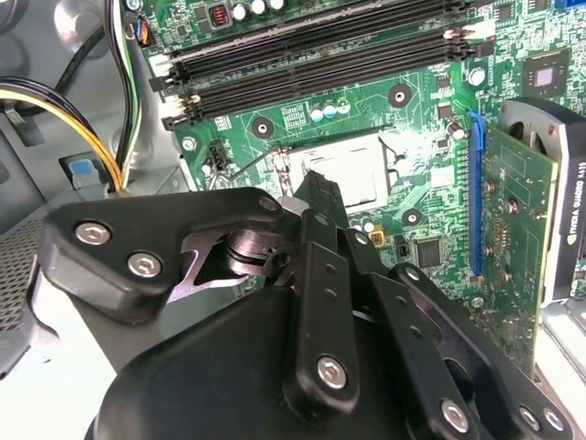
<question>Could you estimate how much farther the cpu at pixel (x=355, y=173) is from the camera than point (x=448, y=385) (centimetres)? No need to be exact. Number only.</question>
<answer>13</answer>
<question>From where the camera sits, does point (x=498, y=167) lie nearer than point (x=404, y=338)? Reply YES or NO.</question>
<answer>NO.</answer>
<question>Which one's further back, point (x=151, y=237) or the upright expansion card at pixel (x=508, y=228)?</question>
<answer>upright expansion card at pixel (x=508, y=228)</answer>
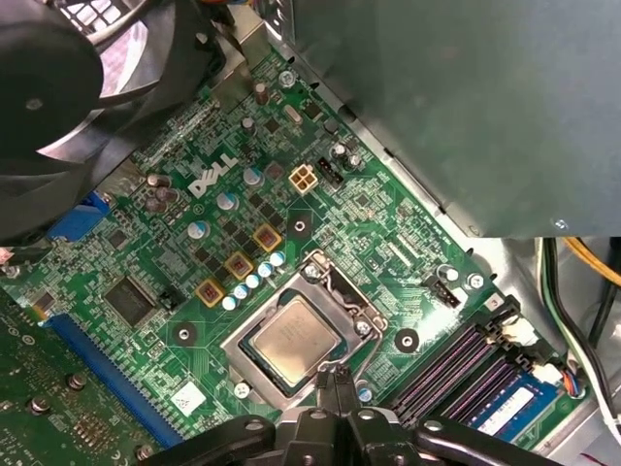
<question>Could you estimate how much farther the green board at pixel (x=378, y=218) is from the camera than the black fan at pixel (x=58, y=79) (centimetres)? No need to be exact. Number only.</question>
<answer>10</answer>
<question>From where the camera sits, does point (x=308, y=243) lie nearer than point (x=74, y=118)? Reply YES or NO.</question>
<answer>NO.</answer>
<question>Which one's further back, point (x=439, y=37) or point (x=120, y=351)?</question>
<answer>point (x=120, y=351)</answer>
